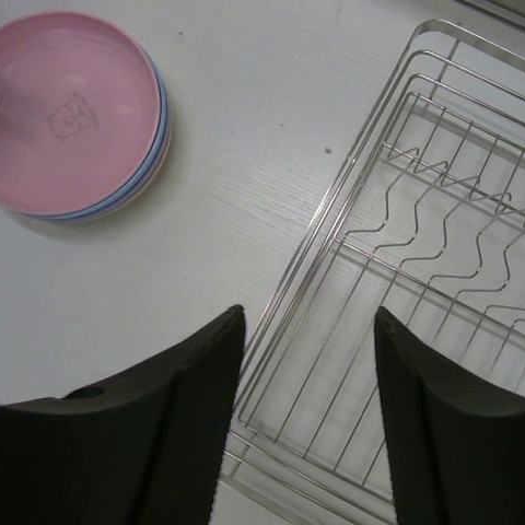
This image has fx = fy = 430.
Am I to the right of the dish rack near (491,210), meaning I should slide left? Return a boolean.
false
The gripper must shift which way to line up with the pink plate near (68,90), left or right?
left
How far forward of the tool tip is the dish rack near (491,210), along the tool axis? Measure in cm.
roughly 24.3 centimeters
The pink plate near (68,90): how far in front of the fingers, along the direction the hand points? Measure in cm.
roughly 33.9 centimeters
